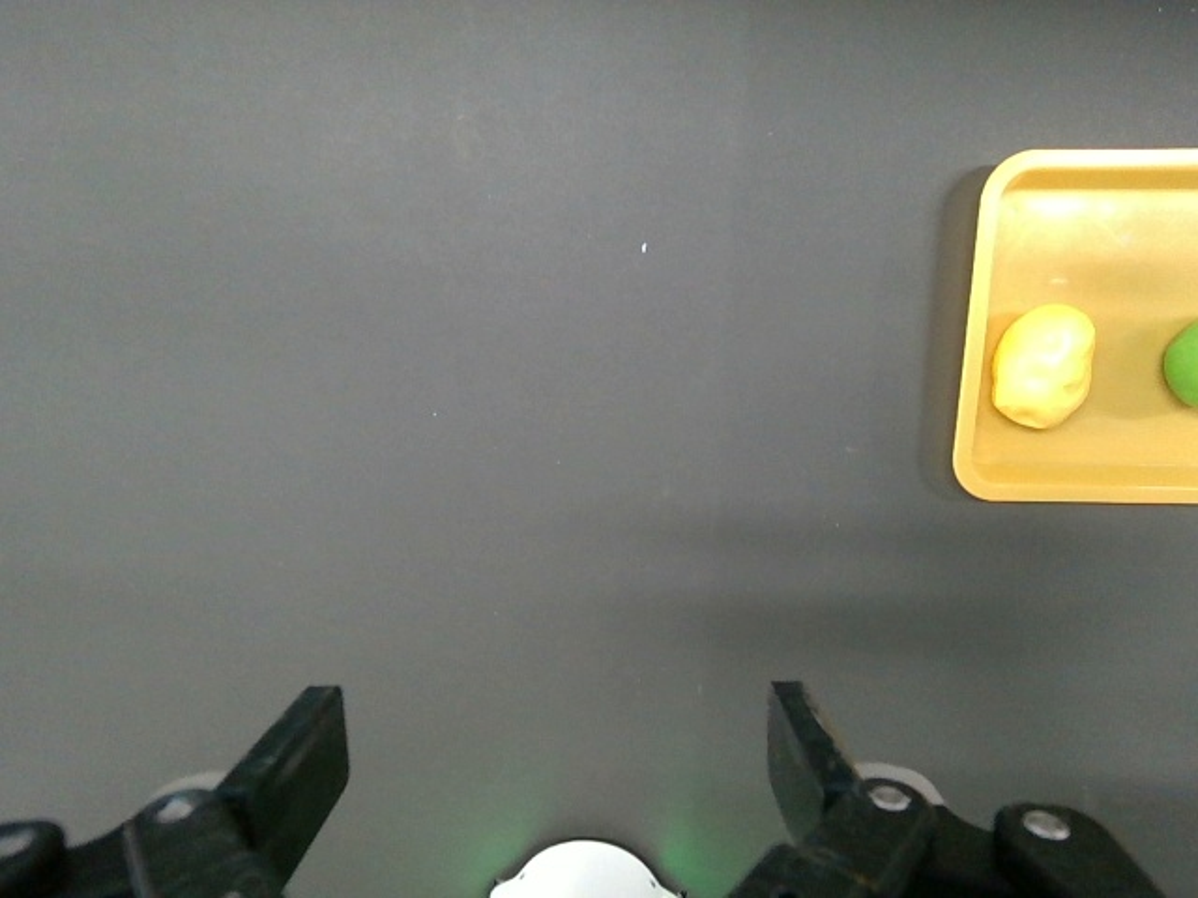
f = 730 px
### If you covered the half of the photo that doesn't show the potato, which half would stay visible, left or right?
Right.

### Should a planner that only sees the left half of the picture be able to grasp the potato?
No.

